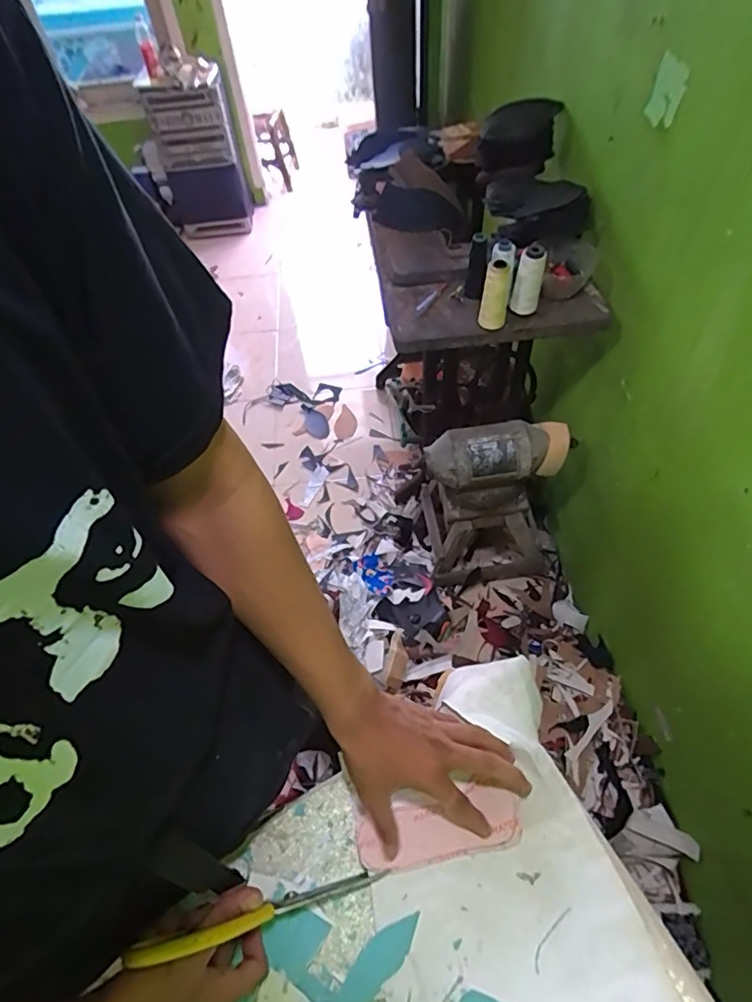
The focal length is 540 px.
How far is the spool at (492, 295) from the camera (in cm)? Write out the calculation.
Opposite edges: (502, 259), (489, 331)
Physical size: about 12.4 cm
Size in the image = sqrt((502 - 489)^2 + (331 - 259)^2) = 73 px
Distance = focal length * physical size / size in the image = 540 * 12.4 / 73 = 91.7 cm
